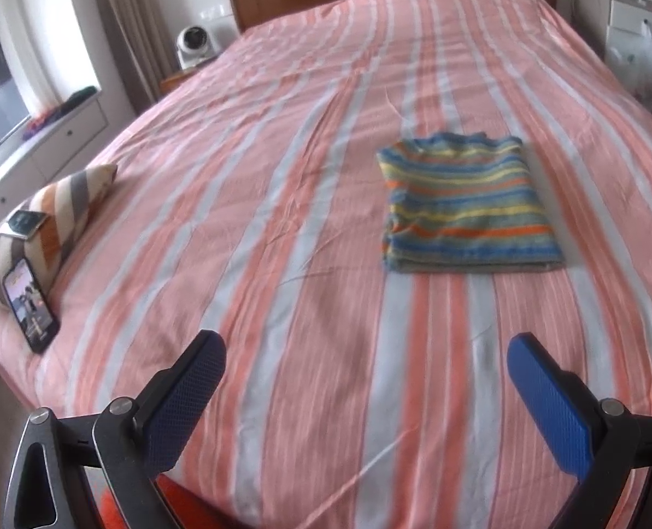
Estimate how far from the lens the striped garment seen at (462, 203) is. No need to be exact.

0.35 m.

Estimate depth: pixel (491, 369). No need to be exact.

0.25 m.

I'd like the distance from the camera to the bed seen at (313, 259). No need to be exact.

0.36 m.

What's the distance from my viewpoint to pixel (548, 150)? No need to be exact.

0.40 m.

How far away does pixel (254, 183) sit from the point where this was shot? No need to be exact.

0.48 m.

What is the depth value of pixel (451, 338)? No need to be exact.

0.27 m.

